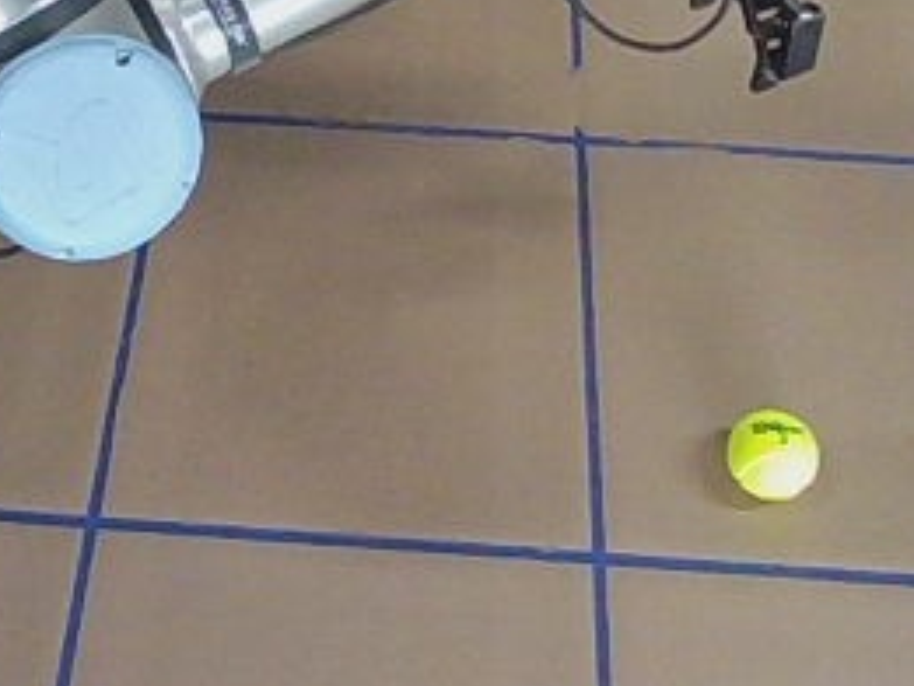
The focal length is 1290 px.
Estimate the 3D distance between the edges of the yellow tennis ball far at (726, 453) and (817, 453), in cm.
6.8
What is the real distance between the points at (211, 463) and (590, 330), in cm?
34.2
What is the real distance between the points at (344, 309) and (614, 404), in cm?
24.1
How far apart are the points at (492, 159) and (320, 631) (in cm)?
46.3
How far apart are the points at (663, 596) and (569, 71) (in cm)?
51.7
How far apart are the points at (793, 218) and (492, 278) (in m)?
0.288
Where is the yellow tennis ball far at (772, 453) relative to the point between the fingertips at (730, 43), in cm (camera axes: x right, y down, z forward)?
2.8, 31.7, -1.3
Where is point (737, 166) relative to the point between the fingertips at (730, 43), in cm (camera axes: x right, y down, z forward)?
7.0, 9.6, 20.8
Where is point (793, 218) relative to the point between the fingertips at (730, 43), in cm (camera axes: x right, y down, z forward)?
11.1, 14.5, 17.5
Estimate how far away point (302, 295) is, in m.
1.133
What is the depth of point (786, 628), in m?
0.977
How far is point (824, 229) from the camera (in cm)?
118.4
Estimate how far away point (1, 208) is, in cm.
62.4
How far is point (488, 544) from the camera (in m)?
1.009
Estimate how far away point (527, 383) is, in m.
1.089
